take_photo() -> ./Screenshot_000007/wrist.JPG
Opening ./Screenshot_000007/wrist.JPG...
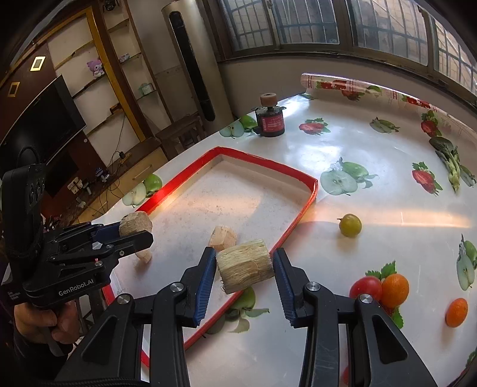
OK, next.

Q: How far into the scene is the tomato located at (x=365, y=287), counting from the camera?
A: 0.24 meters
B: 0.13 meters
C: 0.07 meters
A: B: 0.13 meters
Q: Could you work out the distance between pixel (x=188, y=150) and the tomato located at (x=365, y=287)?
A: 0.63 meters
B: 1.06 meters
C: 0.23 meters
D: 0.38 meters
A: D: 0.38 meters
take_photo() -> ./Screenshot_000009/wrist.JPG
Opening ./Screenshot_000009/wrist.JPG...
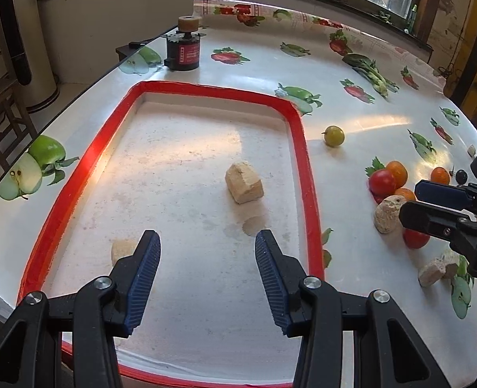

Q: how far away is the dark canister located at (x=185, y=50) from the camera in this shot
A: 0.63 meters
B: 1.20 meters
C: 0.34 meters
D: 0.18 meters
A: C: 0.34 meters
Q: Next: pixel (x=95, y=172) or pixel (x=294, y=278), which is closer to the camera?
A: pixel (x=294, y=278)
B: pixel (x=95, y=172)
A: A: pixel (x=294, y=278)
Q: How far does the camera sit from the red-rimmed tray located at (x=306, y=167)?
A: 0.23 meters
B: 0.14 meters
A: A: 0.23 meters
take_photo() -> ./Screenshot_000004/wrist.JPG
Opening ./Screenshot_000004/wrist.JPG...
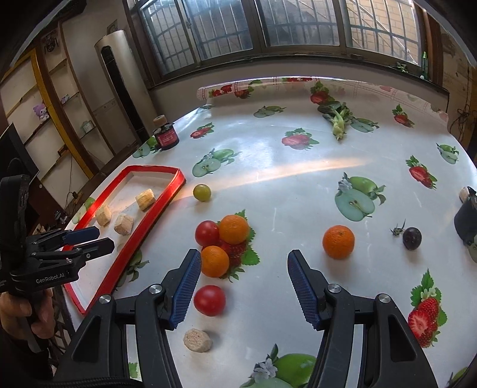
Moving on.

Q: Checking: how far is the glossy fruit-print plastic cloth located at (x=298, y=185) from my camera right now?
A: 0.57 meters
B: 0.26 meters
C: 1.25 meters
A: B: 0.26 meters
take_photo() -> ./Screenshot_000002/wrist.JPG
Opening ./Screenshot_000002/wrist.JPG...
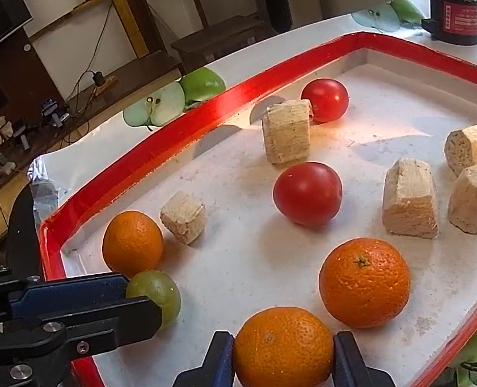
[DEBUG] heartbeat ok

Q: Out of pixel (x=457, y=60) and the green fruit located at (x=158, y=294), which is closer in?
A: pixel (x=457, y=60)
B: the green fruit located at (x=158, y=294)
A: B: the green fruit located at (x=158, y=294)
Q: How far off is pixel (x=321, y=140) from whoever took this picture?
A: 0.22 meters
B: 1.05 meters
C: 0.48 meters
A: A: 0.22 meters
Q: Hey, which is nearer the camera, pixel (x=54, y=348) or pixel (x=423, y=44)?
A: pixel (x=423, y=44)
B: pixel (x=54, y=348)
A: B: pixel (x=54, y=348)
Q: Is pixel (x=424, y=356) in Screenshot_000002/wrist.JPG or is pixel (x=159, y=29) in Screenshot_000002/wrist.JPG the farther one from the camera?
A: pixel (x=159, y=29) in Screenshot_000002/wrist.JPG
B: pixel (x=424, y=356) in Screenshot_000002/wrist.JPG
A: A: pixel (x=159, y=29) in Screenshot_000002/wrist.JPG
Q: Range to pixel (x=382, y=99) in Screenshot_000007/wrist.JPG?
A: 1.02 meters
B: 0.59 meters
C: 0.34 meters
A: C: 0.34 meters
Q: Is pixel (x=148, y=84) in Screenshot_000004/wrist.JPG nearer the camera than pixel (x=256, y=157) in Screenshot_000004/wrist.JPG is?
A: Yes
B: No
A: B: No
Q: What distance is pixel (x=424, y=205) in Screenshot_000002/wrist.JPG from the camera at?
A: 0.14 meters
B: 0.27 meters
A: A: 0.14 meters
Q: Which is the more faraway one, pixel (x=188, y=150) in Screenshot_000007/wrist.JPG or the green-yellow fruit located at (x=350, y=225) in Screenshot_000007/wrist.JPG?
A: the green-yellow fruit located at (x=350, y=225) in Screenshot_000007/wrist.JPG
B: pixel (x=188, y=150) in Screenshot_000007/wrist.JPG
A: B: pixel (x=188, y=150) in Screenshot_000007/wrist.JPG
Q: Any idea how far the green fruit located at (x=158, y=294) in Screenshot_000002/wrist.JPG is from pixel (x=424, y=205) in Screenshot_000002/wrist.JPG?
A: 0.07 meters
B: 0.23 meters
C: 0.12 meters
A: C: 0.12 meters
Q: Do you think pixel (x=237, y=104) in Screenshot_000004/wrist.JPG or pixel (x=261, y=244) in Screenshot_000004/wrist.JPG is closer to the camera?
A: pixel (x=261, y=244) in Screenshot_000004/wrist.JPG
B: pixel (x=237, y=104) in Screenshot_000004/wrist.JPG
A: A: pixel (x=261, y=244) in Screenshot_000004/wrist.JPG
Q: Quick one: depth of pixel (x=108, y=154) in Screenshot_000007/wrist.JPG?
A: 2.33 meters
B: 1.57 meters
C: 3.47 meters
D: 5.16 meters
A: B: 1.57 meters
